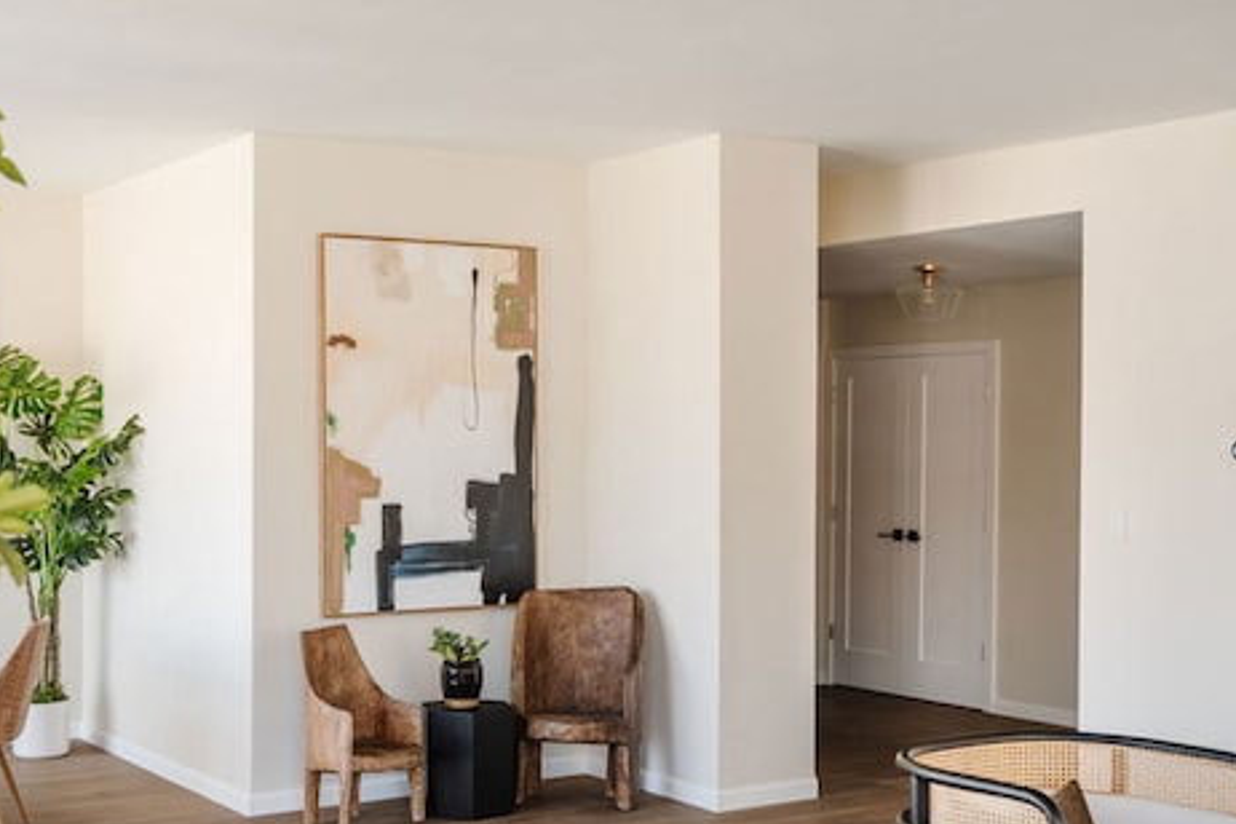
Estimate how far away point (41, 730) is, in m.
7.535
